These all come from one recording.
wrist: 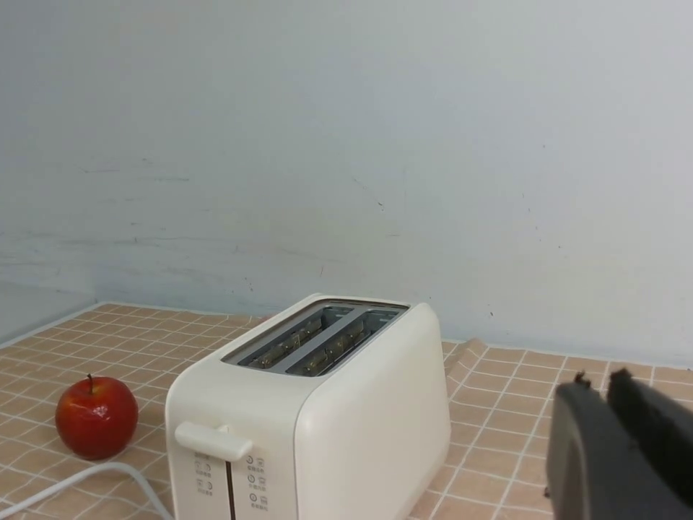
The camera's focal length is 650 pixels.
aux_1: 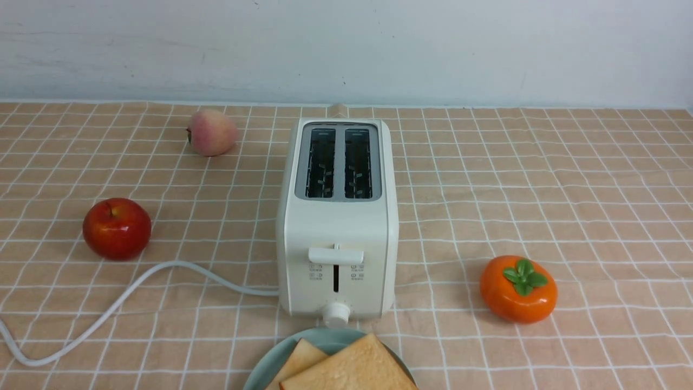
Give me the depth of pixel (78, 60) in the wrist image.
939 millimetres.
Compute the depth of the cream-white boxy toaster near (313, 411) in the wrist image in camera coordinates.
401 millimetres.
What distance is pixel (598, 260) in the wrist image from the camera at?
733 millimetres.
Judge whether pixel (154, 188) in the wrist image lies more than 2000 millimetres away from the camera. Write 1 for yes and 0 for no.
0
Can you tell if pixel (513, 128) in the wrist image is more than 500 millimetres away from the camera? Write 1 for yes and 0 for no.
1
